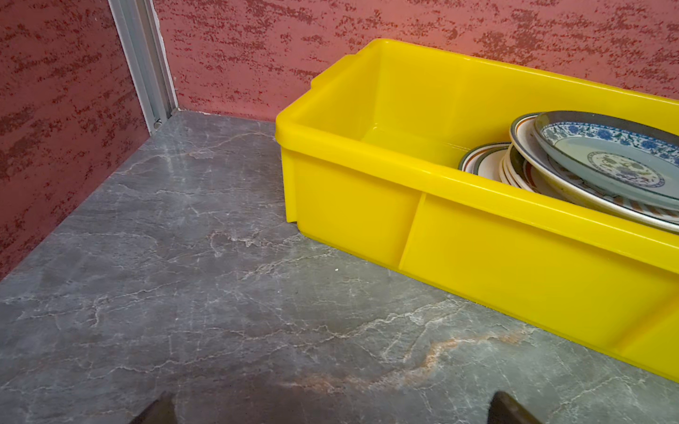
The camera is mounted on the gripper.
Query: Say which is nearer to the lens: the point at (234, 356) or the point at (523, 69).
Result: point at (234, 356)
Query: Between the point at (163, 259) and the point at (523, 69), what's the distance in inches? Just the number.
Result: 15.1
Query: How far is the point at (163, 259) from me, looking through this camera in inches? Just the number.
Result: 9.7
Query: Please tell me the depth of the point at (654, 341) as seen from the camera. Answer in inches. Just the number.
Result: 7.6
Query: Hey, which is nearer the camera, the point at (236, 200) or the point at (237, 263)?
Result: point at (237, 263)
